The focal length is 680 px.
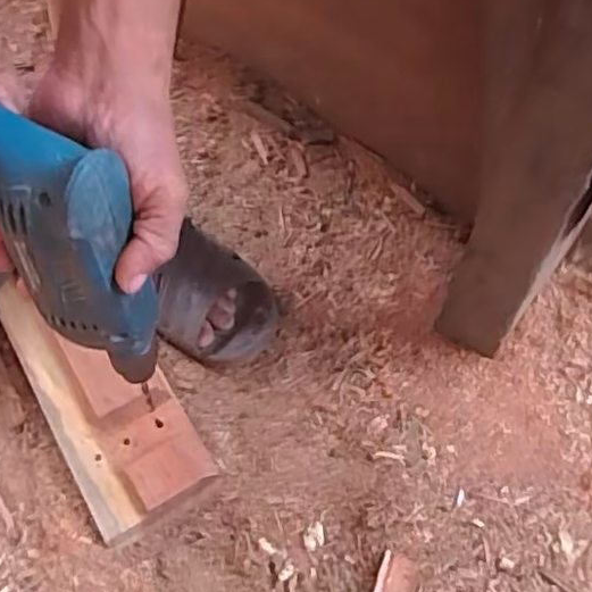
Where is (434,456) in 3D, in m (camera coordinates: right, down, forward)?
(0.122, 0.140, 0.595)

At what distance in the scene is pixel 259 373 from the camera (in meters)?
0.664

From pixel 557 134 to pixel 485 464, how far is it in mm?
289

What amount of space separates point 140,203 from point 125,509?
0.289 metres

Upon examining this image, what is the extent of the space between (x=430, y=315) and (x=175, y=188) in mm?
375

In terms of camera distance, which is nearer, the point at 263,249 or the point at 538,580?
the point at 538,580

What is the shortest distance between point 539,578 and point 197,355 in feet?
1.168

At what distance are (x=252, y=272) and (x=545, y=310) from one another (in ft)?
0.985

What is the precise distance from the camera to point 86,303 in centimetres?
39.2

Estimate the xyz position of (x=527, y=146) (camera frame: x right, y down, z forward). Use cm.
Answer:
(16.6, -10.7, 48.4)

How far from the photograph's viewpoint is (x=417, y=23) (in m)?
0.720

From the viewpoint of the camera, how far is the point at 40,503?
578 mm

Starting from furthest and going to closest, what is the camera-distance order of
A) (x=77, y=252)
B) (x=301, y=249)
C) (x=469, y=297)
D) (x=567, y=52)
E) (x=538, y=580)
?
(x=301, y=249) > (x=469, y=297) > (x=538, y=580) > (x=567, y=52) > (x=77, y=252)

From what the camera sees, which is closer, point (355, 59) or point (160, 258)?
point (160, 258)

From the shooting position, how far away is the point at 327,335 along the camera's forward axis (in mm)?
679

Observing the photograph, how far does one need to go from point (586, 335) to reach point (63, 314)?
1.524 ft

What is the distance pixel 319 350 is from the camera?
67.0cm

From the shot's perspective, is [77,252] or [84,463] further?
[84,463]

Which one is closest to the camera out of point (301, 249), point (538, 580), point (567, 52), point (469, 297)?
point (567, 52)

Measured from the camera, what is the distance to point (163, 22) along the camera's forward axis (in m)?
0.363

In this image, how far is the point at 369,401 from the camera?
0.629 metres

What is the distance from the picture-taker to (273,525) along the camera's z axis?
0.569 meters

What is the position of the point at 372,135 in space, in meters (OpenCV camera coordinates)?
(0.087, -0.184, 0.780)
